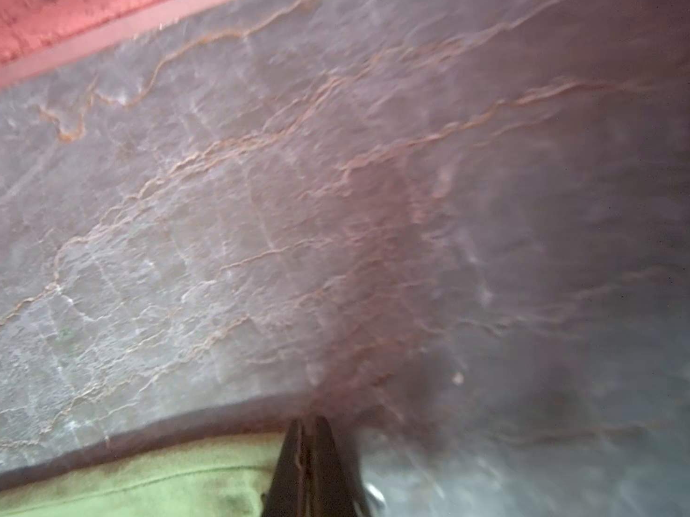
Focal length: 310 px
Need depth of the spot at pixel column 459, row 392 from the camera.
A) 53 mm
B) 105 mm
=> B) 105 mm
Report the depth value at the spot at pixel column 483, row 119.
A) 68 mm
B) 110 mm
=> B) 110 mm
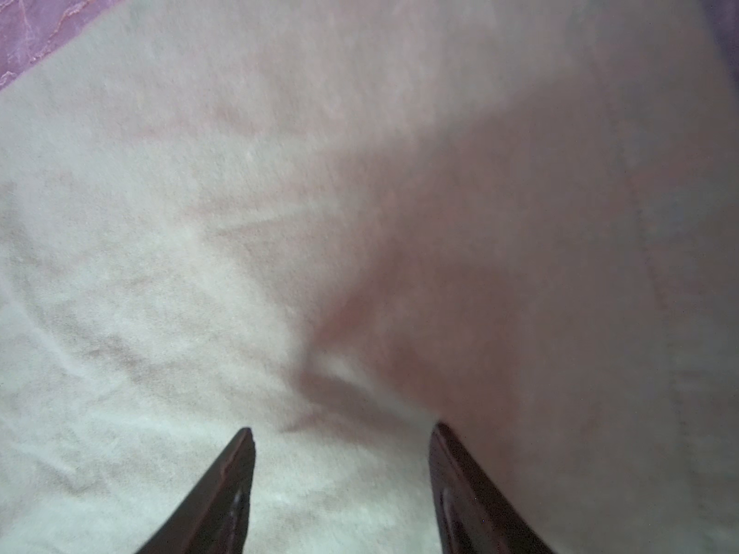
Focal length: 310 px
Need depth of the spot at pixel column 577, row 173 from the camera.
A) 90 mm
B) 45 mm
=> A) 90 mm
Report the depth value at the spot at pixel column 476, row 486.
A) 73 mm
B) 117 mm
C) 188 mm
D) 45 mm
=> A) 73 mm
